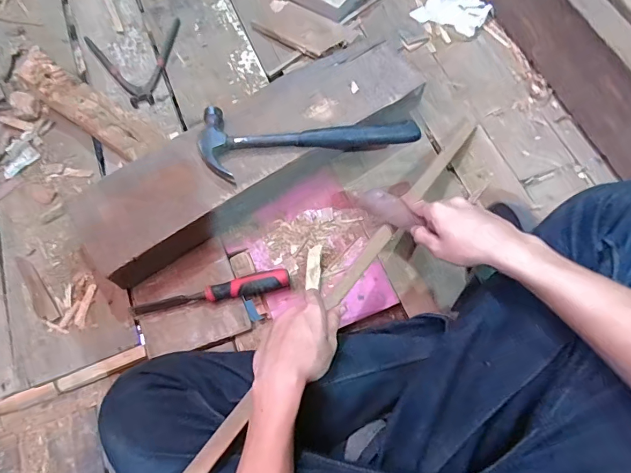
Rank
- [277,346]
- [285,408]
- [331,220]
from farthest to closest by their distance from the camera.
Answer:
[331,220], [277,346], [285,408]

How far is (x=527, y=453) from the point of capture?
1.317 ft

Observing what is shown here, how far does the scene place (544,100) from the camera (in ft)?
2.53

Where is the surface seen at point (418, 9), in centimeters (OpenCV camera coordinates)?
(20.9, -46.6, 85.9)

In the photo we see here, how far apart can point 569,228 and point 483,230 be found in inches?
4.16

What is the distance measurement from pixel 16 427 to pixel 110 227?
312 mm

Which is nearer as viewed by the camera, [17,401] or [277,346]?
[277,346]

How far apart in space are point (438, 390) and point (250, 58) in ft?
2.24

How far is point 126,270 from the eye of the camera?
56.9cm

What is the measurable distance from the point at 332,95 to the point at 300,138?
11.1 cm

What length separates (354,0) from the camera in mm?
883

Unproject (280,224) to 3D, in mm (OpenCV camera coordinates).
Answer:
(-59, -20, 679)

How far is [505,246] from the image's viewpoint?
1.364 ft

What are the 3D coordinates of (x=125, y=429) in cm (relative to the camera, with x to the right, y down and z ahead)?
(-18.3, 18.5, 38.9)

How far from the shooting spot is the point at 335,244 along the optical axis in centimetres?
66.9

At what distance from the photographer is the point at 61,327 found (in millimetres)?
608

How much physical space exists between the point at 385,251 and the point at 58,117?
64.4 cm

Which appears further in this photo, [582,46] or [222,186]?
[582,46]

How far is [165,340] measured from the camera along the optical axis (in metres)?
0.61

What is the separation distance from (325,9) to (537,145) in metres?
0.48

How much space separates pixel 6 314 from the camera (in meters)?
0.62

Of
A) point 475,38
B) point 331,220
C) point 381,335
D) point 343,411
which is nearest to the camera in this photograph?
point 343,411

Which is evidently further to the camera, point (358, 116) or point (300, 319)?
point (358, 116)
